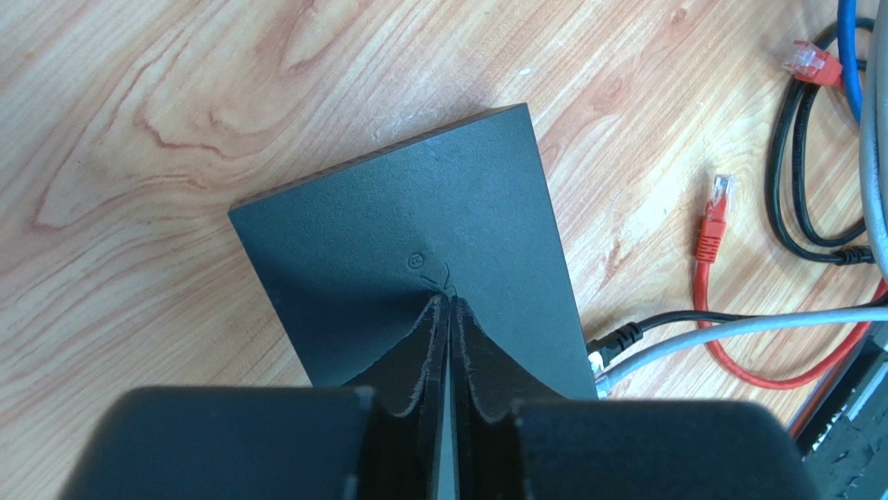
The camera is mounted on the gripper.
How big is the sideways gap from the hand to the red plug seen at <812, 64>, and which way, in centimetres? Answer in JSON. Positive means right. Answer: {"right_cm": 17.2}
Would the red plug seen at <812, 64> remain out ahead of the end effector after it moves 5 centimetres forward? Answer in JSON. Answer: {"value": true}
